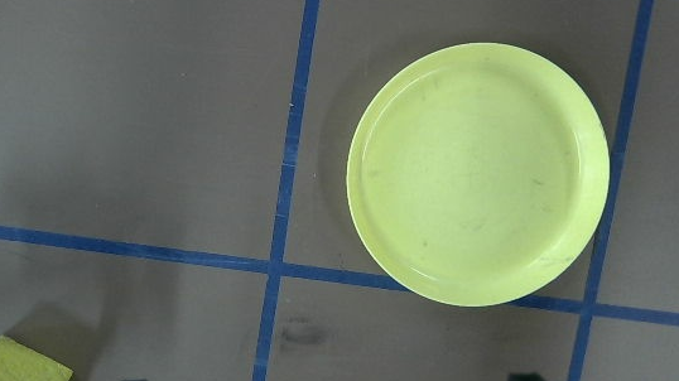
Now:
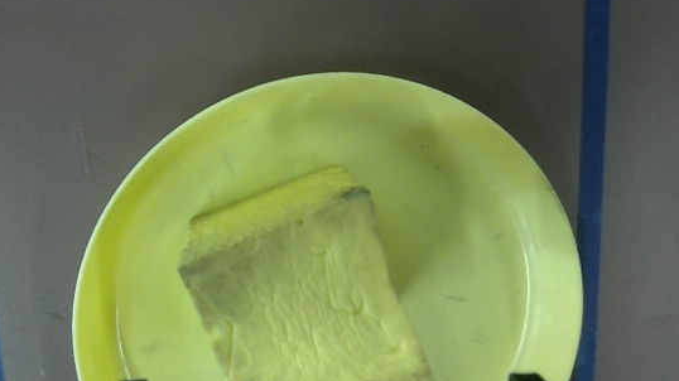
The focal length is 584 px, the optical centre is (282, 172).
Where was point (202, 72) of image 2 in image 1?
[433, 35]
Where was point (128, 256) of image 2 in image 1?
[377, 119]
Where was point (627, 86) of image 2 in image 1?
[649, 87]
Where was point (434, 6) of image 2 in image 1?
[555, 26]
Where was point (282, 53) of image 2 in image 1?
[474, 34]
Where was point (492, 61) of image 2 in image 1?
[580, 59]
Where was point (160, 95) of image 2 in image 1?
[410, 43]
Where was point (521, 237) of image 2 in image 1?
[579, 154]
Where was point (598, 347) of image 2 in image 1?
[611, 231]
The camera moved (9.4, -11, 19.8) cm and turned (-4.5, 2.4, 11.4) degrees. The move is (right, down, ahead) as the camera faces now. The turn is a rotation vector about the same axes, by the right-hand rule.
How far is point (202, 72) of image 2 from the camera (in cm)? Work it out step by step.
In image 1: (433, 35)
Lens distortion: small
Without the rotation = (433, 35) rotated by (4.5, -2.4, -11.4) degrees = (376, -38)
Shift in x = 376 - 202 = 174 px
Pixels from centre = 376 - 282 = 94 px
Depth = (focal length × move right - pixels from centre × move ahead) / shift = (584 × 9.4 - 94 × 19.8) / 174 = (5489.6 - 1861.2) / 174 = 3628.4 / 174 = 20.9 cm
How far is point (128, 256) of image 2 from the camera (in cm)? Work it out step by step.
In image 1: (377, 119)
Lens distortion: small
Without the rotation = (377, 119) rotated by (4.5, -2.4, -11.4) degrees = (336, 58)
Shift in x = 336 - 128 = 208 px
Pixels from centre = 336 - 282 = 54 px
Depth = (focal length × move right - pixels from centre × move ahead) / shift = (584 × 9.4 - 54 × 19.8) / 208 = (5489.6 - 1069.2) / 208 = 4420.4 / 208 = 21.3 cm
